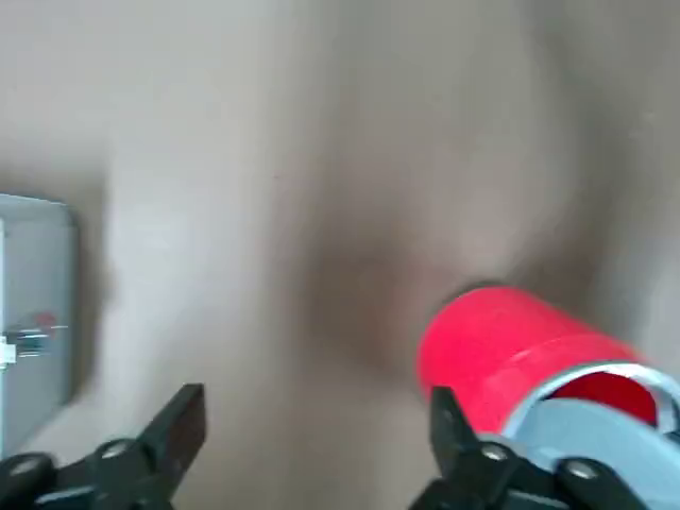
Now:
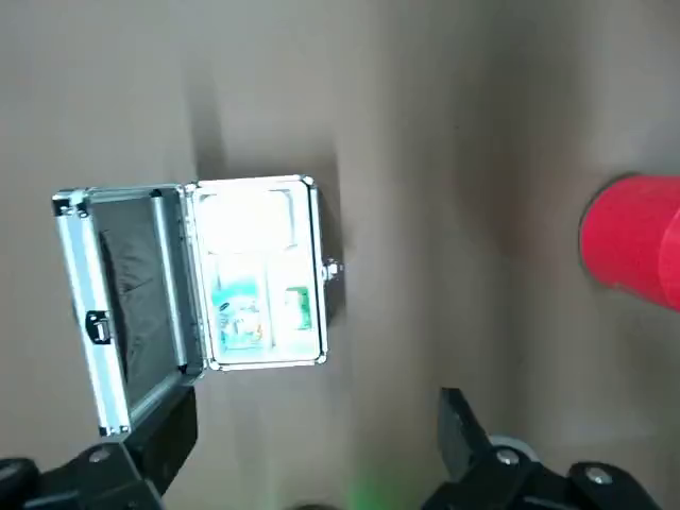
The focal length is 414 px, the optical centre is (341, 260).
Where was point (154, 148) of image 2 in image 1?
out of view
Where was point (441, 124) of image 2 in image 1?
[257, 168]
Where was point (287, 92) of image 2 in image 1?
[47, 78]
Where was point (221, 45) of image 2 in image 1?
out of view
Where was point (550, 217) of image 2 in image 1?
[385, 316]
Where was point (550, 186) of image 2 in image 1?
[390, 277]
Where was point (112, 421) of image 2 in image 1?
out of view
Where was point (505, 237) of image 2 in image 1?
[321, 330]
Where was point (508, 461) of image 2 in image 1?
on the gripper
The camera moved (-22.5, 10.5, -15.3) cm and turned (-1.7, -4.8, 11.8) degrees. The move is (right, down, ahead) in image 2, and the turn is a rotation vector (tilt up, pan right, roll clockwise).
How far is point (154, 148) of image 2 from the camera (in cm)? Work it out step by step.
Same point in image 1: out of view, so can't triangulate
Depth by eye ≈ 61.0 cm
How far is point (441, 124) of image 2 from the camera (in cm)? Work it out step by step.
Same point in image 1: (257, 168)
Lens distortion: small
With the camera's turn undone = (257, 168) rotated by (1.7, 4.8, -11.8) degrees = (274, 172)
Disparity in x = 274 - 441 = -167 px
Pixels from centre = 274 - 341 = -67 px
Depth = (focal length * move right - pixels from centre * move ahead) / disparity = (414 * (-22.5) - (-67) * (-15.3)) / (-167) = (-9315 - 1025.1) / (-167) = -10340.1 / (-167) = 61.9 cm
